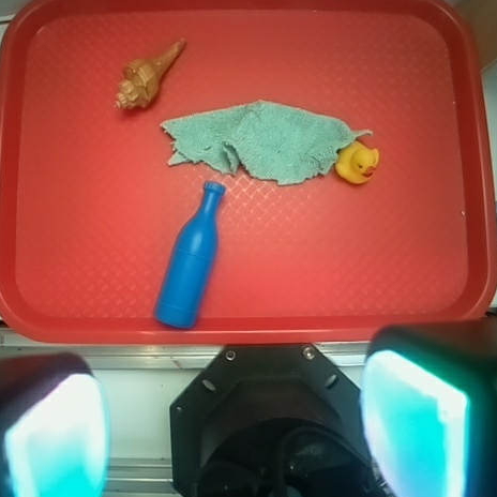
The width of the blue bottle is 1.2 inches.
The crumpled teal cloth @ (x=262, y=141) and the red tray @ (x=234, y=325) sit about 5.7 inches from each other.
Relative to the camera, the brown seashell sits at a depth of 10.5 inches.
The maximum extent of the blue bottle is roughly 4.2 inches.
The yellow duck measures 1.2 inches across.
